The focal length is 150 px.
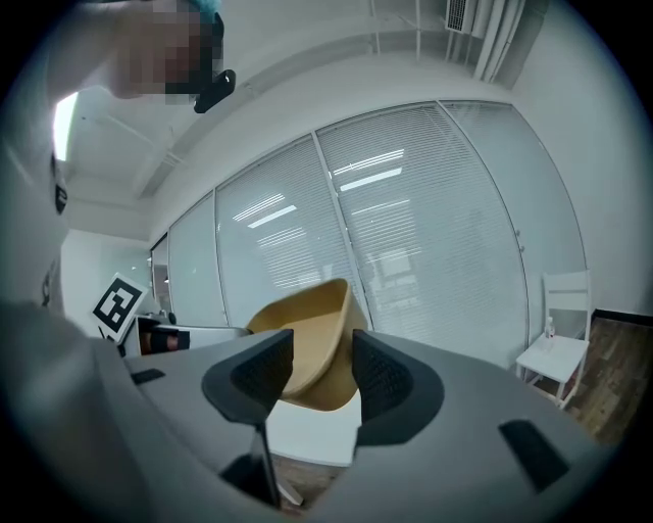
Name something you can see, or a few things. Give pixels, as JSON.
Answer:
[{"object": "container", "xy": [312, 343]}]

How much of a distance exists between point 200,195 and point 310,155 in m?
1.267

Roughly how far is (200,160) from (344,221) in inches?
79.01

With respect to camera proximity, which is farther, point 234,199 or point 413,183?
point 234,199

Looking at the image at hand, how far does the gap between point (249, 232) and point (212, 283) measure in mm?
590

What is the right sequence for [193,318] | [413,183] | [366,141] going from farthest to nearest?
[193,318] > [366,141] > [413,183]

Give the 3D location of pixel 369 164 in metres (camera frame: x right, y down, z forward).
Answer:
(0.281, -0.624, 0.906)

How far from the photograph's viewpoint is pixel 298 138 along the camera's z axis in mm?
1040

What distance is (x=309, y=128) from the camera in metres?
1.023

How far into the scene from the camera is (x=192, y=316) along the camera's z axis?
124.8 centimetres

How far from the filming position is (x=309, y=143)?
3.388 ft

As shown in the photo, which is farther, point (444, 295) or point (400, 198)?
point (400, 198)

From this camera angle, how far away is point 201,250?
1.245 meters

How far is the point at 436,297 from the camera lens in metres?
0.741

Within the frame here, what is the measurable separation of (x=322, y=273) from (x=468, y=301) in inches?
34.71

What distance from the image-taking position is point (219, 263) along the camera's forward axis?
1.171m

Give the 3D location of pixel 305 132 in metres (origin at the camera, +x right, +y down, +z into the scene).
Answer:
(-0.173, -1.014, 1.018)

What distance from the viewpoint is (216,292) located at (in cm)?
114.9
